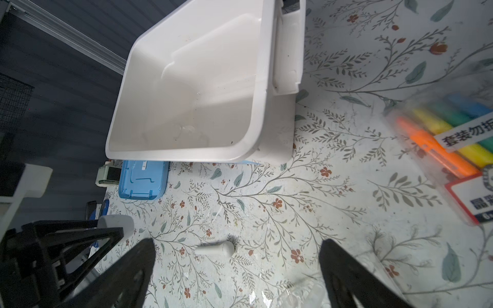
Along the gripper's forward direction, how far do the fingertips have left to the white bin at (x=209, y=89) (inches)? Something like 15.8 inches.
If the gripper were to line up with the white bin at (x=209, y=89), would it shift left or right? That's left.
